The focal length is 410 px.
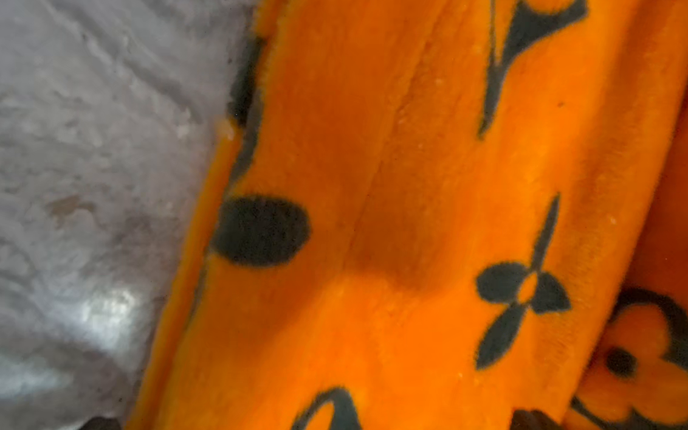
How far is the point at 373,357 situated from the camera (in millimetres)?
128

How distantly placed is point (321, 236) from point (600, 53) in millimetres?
106

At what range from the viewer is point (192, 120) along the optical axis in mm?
88

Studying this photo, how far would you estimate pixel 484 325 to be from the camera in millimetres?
150

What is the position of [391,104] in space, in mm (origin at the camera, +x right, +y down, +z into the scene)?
(11, -25, 97)

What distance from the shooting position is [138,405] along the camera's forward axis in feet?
0.34

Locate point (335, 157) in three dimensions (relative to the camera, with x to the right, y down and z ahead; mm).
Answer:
(-2, -13, 96)

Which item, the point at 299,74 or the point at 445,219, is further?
the point at 445,219

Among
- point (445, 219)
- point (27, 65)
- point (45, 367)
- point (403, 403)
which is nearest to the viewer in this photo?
point (27, 65)

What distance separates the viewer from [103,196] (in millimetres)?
83

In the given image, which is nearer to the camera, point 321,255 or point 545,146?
point 321,255

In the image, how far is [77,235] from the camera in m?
0.08

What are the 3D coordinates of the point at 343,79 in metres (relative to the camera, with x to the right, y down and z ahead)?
(-0.001, -0.029, 0.090)

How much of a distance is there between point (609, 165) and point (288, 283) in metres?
0.13

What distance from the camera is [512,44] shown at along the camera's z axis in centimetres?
11.0

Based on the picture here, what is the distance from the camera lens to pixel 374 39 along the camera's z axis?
3.50 inches

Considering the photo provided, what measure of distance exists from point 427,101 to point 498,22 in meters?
0.03

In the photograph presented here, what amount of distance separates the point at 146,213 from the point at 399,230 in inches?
2.49

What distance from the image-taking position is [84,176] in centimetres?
8.0

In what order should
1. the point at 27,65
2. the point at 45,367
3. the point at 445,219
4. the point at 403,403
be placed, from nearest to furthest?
the point at 27,65 < the point at 45,367 < the point at 445,219 < the point at 403,403

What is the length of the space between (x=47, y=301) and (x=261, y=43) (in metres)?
0.07

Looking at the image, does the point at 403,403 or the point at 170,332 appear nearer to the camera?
the point at 170,332
